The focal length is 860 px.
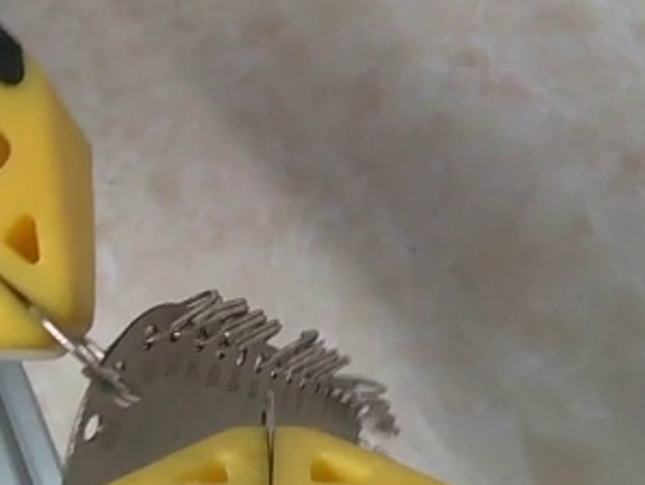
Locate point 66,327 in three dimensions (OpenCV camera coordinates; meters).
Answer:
(-0.036, 0.012, 0.118)

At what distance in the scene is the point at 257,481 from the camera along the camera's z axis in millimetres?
79

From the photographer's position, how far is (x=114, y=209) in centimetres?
42.7

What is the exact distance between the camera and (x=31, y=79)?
0.116 m

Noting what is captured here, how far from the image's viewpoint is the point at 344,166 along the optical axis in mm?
410

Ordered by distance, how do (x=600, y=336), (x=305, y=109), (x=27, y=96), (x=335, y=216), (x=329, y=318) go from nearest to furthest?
(x=27, y=96) → (x=600, y=336) → (x=329, y=318) → (x=335, y=216) → (x=305, y=109)

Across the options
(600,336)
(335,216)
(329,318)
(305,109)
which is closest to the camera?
(600,336)

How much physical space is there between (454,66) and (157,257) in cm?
17.4

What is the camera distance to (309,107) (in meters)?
0.433

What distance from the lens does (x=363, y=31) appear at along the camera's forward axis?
1.478ft

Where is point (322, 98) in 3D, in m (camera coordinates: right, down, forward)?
(0.000, -0.073, 0.433)

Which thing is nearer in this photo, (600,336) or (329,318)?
(600,336)

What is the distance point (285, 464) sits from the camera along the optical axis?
0.083 m

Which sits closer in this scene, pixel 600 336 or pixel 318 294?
pixel 600 336

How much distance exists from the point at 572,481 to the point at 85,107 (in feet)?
1.017

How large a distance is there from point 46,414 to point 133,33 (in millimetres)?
227

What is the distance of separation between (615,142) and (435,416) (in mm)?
147

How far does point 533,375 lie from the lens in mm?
343

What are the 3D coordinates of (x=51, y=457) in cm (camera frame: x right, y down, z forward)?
(-11.6, 9.1, 36.8)

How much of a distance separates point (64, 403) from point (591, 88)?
0.280 meters

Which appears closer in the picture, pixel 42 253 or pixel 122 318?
pixel 42 253

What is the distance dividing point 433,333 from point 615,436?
77 mm

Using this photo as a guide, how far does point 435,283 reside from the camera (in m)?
0.370
